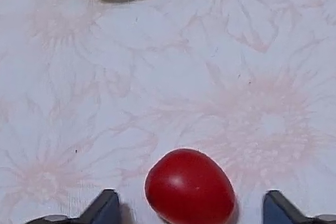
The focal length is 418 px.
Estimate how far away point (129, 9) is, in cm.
23.2
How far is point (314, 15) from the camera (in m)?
0.23
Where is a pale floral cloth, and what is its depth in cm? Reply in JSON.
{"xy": [295, 70], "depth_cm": 20.6}
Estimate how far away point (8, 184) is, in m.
0.18
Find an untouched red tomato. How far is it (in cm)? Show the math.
Pixel: (190, 191)
Opposite edges: (165, 221), (220, 167)
Apparent size = √((220 - 165)² + (221 - 167)²) = 77 px
Actual size ≈ 2.7 cm
Distance = focal length · actual size / apparent size = 418 · 2.7 / 77 = 14.7 cm
